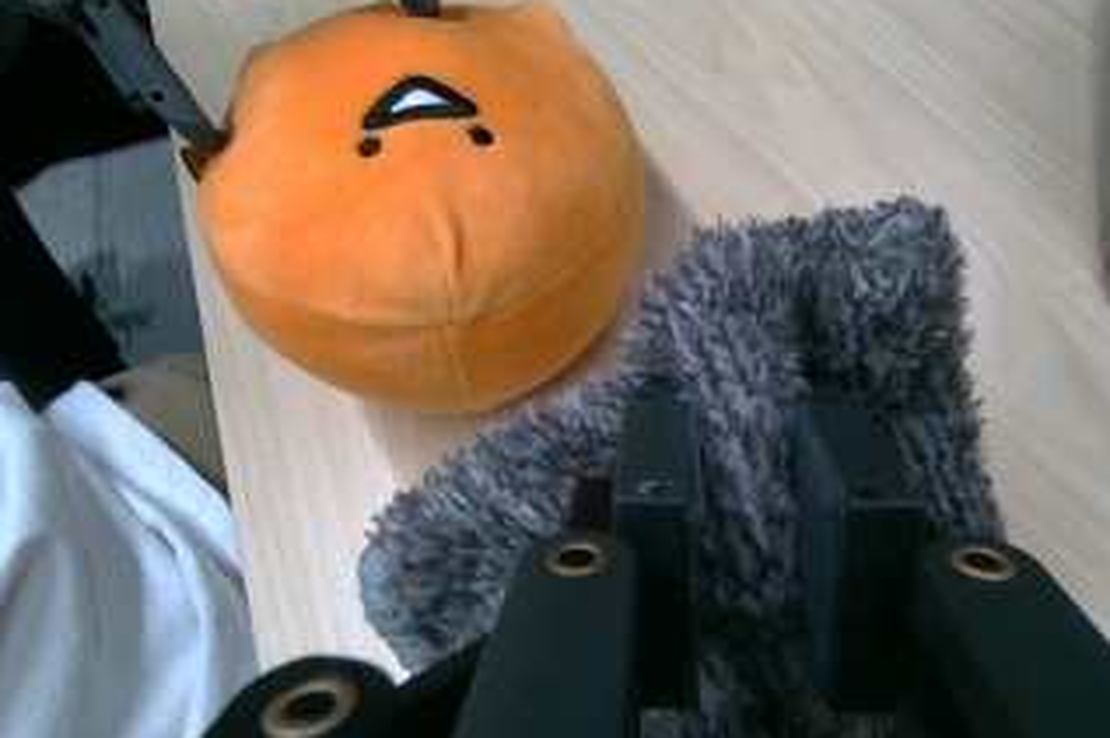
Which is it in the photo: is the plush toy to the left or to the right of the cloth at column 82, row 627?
right
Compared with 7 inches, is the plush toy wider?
no
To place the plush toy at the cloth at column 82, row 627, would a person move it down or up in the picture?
down
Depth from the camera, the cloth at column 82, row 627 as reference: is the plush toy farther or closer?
closer
